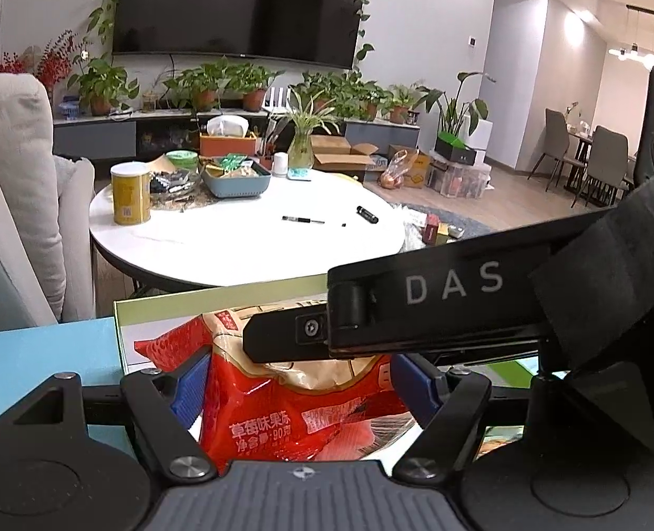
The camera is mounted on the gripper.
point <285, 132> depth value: 1.184 metres.
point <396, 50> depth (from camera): 2.606 metres.
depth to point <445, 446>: 0.068 metres.
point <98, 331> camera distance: 0.330 metres.
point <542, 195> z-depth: 3.624 metres.
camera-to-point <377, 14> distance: 2.384 metres.
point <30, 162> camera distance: 0.321 metres.
